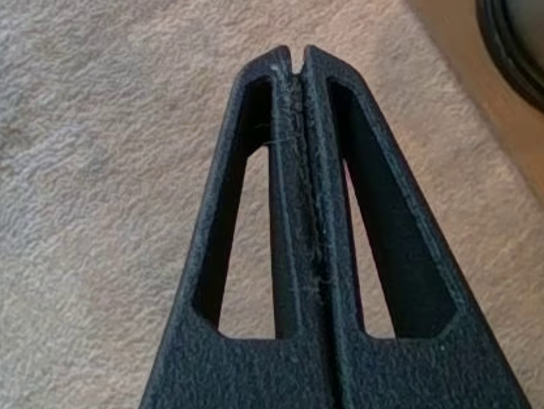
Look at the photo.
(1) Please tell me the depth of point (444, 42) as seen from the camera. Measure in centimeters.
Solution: Depth: 76.8 cm.
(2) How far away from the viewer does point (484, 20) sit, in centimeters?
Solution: Estimated at 76.7 cm.
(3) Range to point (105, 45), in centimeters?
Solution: Depth: 72.8 cm.
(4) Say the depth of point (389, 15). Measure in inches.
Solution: Depth: 30.0 in.
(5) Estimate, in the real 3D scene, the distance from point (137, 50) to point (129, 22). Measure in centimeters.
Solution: 2.7 cm
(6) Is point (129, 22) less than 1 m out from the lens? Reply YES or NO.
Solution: YES
